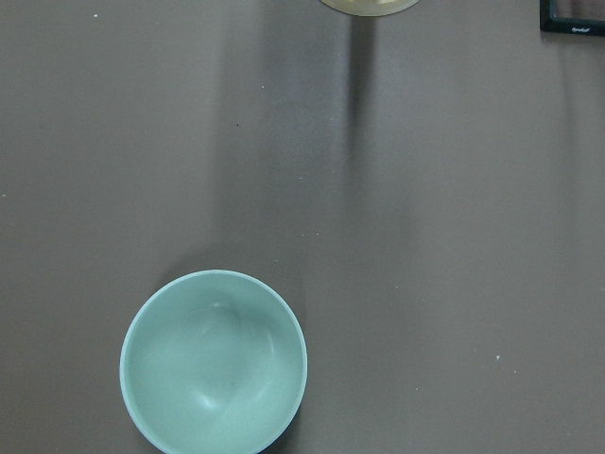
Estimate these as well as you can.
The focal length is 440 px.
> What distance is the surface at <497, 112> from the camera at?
Approximately 40.8 cm.
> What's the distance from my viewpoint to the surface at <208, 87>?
Approximately 41.6 cm.
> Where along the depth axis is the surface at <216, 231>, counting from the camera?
Approximately 39.0 cm.
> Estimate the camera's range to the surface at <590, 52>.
Approximately 41.8 cm.
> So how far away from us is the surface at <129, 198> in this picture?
Approximately 39.6 cm.
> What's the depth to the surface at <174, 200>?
Approximately 39.5 cm.
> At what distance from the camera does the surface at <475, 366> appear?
Approximately 36.7 cm.
